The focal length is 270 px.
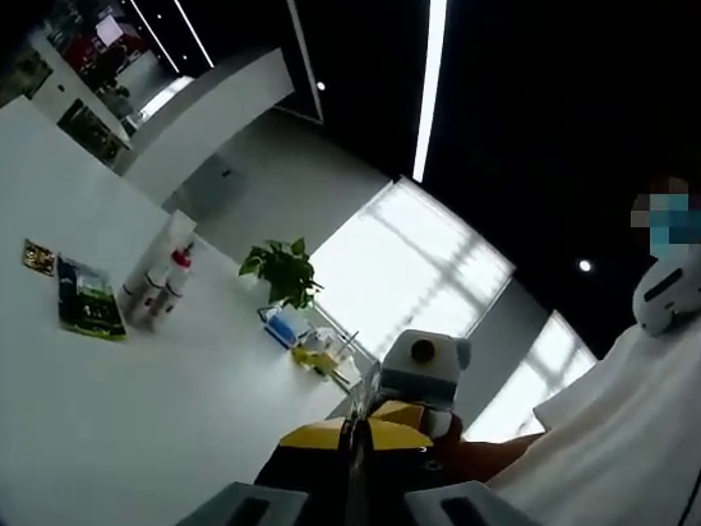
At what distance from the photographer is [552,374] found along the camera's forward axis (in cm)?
223.0

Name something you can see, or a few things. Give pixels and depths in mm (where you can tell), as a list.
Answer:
- white worktop (47, 406)
- green packet (91, 301)
- white tube (150, 263): 317 mm

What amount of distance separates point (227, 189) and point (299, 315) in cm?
270.1

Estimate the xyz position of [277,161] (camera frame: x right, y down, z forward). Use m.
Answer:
(-0.920, -1.315, 3.202)

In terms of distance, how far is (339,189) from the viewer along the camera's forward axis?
3.034m

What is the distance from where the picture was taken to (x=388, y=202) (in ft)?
9.842

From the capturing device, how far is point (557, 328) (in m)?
2.396

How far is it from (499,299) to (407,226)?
50.31 inches

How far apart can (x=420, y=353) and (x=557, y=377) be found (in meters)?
3.258

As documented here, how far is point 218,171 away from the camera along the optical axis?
3.149 meters

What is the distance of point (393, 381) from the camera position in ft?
0.755

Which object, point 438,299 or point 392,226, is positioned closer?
point 438,299

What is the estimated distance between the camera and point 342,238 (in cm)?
287.7

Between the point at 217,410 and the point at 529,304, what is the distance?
310.4 cm

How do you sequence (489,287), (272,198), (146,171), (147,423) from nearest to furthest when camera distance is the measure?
(147,423) → (146,171) → (489,287) → (272,198)

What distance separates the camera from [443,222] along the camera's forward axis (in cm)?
288.7

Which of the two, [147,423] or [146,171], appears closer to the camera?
[147,423]

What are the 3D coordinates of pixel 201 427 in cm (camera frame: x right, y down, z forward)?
(-19.7, 20.6, 26.3)
